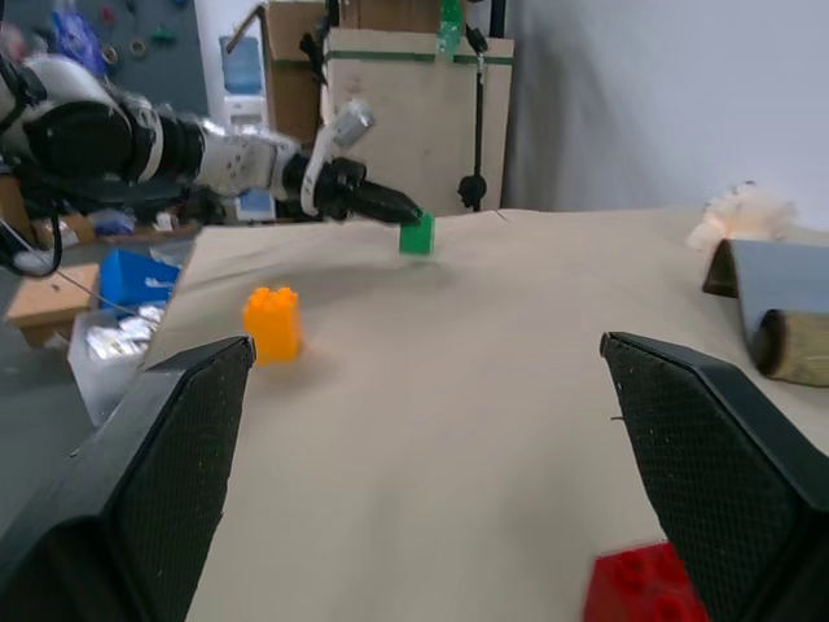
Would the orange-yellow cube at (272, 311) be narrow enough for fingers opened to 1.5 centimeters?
no
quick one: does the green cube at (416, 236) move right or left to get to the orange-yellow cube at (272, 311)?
left
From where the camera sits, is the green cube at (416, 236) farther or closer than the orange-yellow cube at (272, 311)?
farther
